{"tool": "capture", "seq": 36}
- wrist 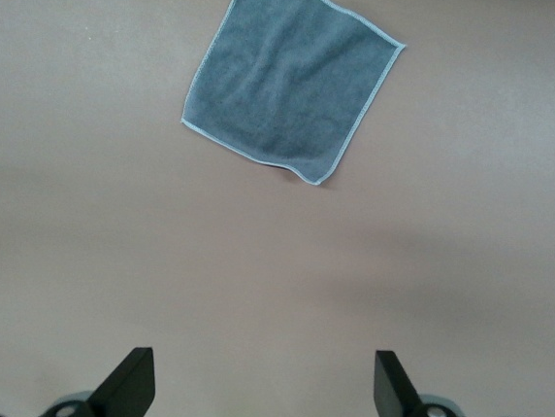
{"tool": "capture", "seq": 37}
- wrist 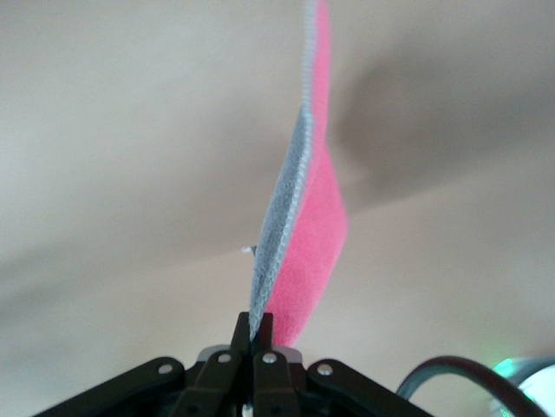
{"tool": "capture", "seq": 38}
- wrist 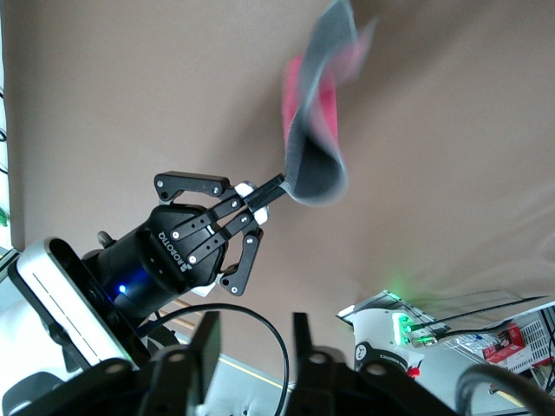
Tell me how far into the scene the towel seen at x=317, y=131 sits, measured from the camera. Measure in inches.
11.6
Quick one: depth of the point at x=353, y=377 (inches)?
4.4
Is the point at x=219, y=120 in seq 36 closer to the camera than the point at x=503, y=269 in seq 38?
yes
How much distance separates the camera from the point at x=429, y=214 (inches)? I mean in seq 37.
18.6
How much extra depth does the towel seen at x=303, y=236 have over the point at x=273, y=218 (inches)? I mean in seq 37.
1.2
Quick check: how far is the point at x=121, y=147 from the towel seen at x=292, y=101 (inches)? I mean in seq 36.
9.9
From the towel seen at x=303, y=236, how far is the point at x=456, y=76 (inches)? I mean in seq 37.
12.7
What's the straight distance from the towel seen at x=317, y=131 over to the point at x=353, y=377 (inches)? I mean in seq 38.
8.7
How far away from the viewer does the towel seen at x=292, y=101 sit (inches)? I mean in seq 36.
20.7
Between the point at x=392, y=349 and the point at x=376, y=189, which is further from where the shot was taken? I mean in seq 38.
point at x=392, y=349
